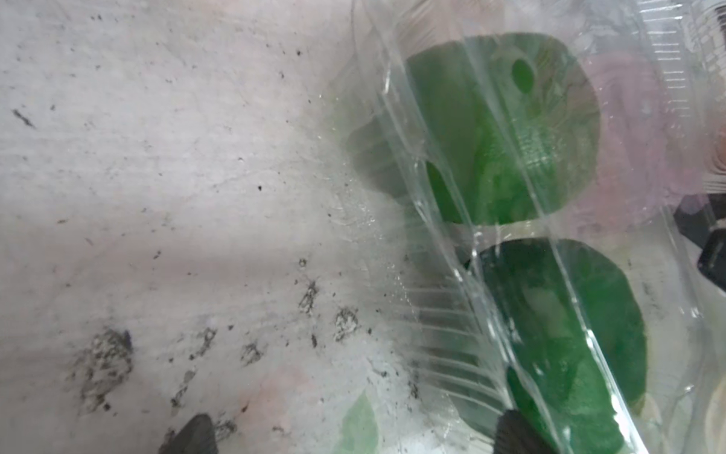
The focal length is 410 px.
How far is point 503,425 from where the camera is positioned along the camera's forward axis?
94 millimetres

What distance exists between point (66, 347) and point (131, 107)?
60 mm

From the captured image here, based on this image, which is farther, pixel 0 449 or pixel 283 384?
pixel 283 384

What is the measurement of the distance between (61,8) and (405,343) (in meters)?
0.14

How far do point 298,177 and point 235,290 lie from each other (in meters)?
0.04

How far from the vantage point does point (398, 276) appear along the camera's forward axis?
0.513ft

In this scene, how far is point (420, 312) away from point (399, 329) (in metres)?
0.01

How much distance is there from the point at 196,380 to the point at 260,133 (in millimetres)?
71

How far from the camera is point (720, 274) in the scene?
0.14m

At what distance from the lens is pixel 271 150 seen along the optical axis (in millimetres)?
133

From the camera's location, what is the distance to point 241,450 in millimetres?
115

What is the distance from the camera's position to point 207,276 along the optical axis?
0.12 m

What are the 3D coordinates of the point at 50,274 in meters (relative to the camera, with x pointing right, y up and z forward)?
(-0.074, -0.010, 0.096)

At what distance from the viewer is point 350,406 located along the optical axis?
0.14 metres

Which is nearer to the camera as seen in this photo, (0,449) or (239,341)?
(0,449)

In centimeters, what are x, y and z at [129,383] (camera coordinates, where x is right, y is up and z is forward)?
(-5.8, -3.6, 10.3)

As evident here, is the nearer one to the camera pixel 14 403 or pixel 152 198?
pixel 14 403

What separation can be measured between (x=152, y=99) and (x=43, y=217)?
40 mm

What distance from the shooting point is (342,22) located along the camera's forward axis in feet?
0.52

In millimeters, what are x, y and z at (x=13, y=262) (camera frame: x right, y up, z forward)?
(-80, -7, 93)

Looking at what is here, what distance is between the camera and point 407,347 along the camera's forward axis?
154 millimetres
